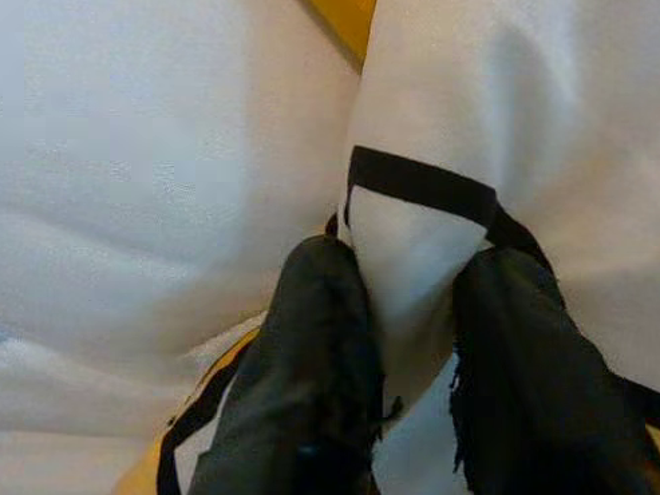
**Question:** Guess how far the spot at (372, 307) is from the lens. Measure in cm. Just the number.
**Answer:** 8

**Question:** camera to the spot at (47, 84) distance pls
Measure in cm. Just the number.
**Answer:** 10

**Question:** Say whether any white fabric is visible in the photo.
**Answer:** Yes, there is.

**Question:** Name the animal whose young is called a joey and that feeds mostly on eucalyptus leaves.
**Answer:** The koala

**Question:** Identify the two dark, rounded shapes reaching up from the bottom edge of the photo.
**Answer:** They look like the black fingers of the gripper.

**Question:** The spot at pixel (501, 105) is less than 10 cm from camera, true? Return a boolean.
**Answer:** true

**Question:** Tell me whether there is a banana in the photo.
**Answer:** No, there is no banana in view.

